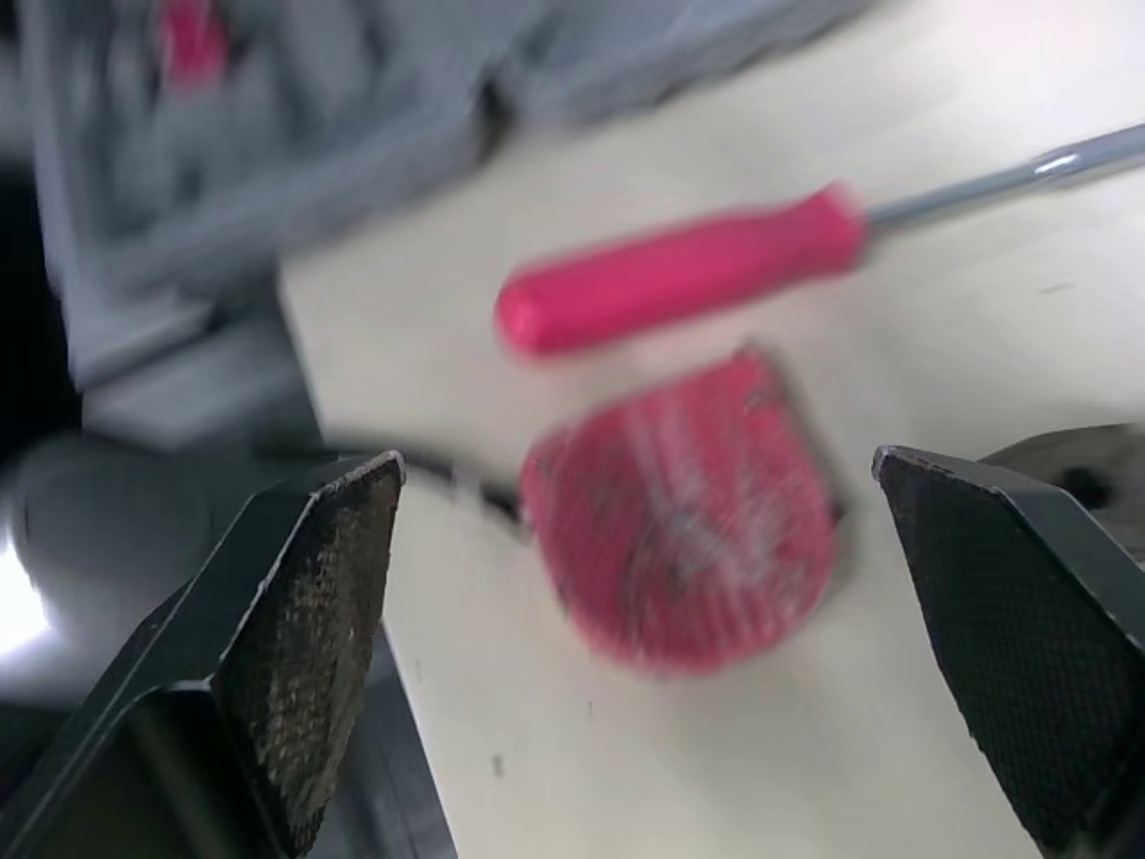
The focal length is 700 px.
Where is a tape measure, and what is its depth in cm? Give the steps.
Pixel: (691, 510)
Edge pixels: (551, 583), (820, 471)
Apparent span = sqrt((820 - 551)**2 + (583 - 471)**2) = 291 px
Real span ~ 5.5 cm
Depth = focal length * real span / apparent span = 700 * 5.5 / 291 = 13.2 cm
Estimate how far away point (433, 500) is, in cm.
15.4
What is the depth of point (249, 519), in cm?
6.7
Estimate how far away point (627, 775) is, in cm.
12.8
